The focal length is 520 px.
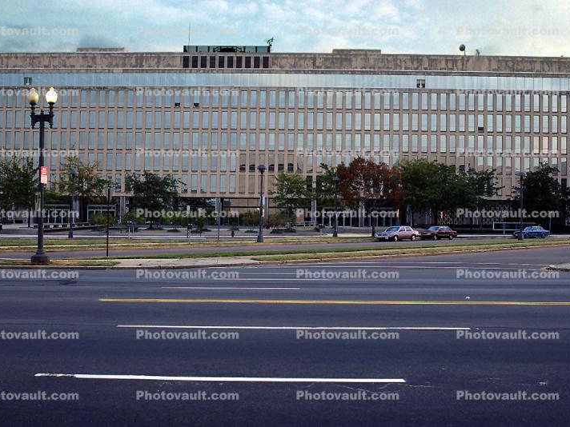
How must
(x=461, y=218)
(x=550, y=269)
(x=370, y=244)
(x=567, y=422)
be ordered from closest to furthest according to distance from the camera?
(x=567, y=422) → (x=550, y=269) → (x=370, y=244) → (x=461, y=218)

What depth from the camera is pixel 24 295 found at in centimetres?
1237

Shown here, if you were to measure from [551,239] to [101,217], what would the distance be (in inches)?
1673

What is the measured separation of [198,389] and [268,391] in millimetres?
752

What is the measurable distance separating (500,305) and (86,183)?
5781 centimetres

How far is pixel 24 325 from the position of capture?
28.4ft

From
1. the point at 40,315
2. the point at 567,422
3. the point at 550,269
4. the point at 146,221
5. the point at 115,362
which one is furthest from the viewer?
the point at 146,221

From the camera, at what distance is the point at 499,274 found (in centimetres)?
1916

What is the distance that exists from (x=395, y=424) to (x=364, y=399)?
24.4 inches

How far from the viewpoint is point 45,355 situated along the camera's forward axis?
22.5 ft

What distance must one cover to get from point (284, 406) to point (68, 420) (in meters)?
2.05

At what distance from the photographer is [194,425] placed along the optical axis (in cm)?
476

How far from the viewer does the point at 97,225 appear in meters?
56.1

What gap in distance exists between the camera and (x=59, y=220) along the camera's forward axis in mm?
75235

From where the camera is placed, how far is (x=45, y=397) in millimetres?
5363

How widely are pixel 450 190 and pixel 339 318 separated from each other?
56.3 m

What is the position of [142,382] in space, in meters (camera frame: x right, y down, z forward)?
(-1.59, 1.89, 5.80)

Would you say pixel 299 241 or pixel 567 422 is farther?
pixel 299 241

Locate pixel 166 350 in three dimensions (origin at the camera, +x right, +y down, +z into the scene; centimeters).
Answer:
(-163, 189, 715)

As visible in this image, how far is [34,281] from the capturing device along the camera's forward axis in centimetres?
1560

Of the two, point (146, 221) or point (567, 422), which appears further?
point (146, 221)

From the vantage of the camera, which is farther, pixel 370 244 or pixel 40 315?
pixel 370 244

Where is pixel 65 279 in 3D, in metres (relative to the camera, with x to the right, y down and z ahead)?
(-6.78, 2.04, 16.00)
